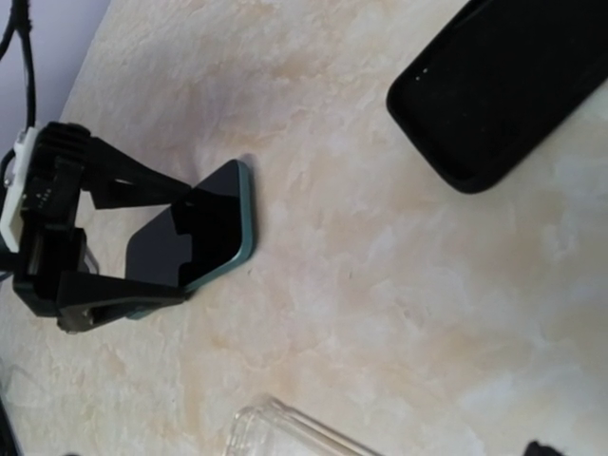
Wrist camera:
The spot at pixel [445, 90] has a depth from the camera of 21 centimeters.
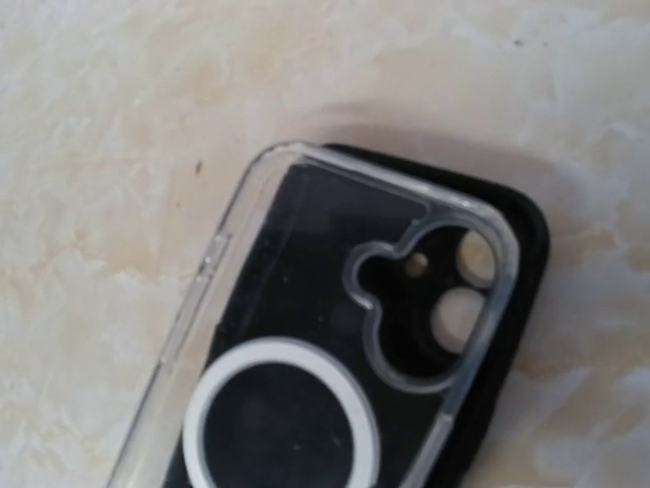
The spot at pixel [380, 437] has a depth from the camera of 12 centimeters.
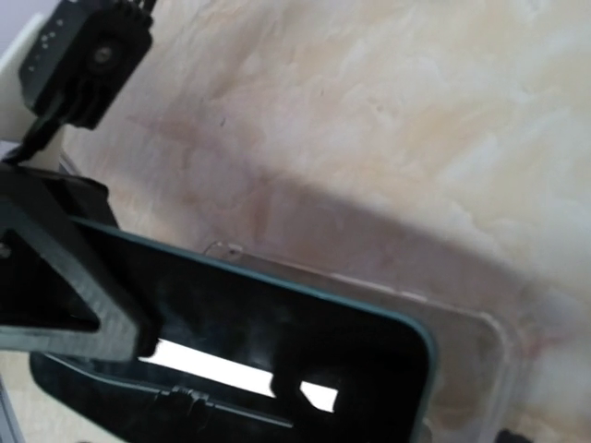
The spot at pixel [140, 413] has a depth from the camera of 14 centimeters.
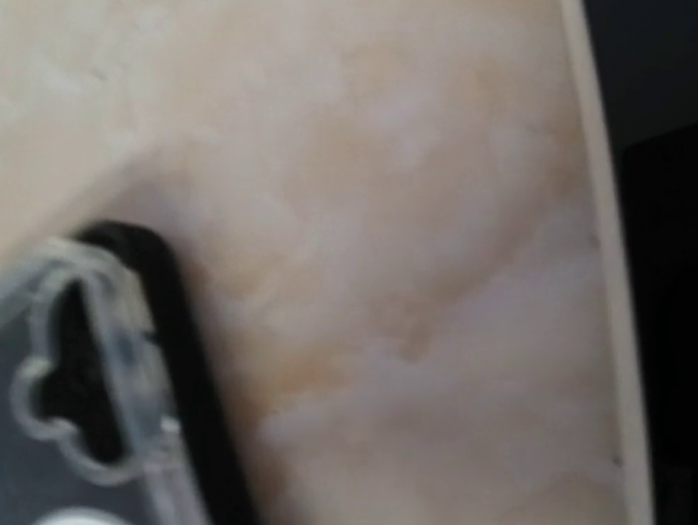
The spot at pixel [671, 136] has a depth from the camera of 9 centimeters.
